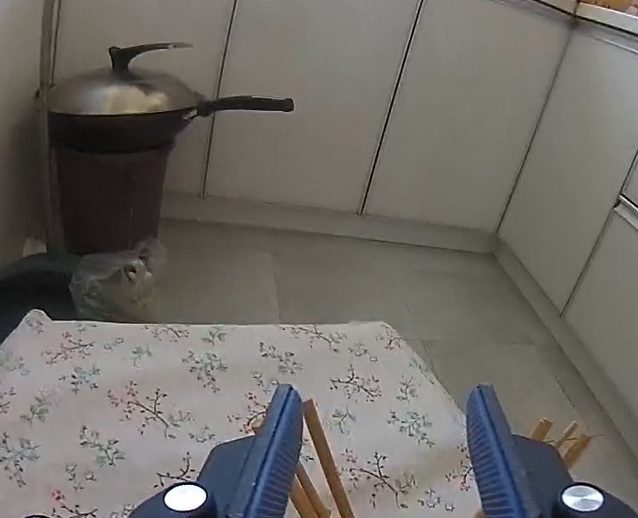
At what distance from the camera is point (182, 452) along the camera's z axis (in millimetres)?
430

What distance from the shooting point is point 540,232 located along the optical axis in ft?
4.03

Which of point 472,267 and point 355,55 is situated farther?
point 472,267

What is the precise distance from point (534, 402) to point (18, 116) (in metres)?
1.19

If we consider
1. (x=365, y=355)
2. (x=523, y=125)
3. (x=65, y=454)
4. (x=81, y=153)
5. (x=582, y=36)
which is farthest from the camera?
(x=523, y=125)

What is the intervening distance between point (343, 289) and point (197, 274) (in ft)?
1.11

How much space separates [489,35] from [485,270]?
25.65 inches

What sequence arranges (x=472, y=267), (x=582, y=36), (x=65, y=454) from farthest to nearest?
(x=472, y=267) > (x=582, y=36) > (x=65, y=454)

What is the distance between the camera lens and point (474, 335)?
115.4 cm

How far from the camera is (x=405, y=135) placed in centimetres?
125.0

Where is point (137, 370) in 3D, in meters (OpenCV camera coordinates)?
(-0.185, 0.110, 0.497)

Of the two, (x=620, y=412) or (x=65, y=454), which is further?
(x=620, y=412)

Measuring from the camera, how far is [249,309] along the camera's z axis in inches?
42.50

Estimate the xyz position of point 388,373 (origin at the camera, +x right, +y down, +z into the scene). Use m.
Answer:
(0.077, 0.129, 0.576)

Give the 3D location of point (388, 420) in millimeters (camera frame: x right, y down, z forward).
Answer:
(69, 165, 512)

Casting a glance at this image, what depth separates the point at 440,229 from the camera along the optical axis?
1419 millimetres

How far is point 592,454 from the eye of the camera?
863 mm

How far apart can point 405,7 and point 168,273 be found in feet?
2.60

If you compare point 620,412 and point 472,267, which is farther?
point 472,267

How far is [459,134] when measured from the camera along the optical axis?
1.26 metres

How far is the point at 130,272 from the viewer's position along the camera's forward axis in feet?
2.65

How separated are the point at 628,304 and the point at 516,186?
21.57 inches

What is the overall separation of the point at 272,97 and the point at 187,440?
88.7 centimetres
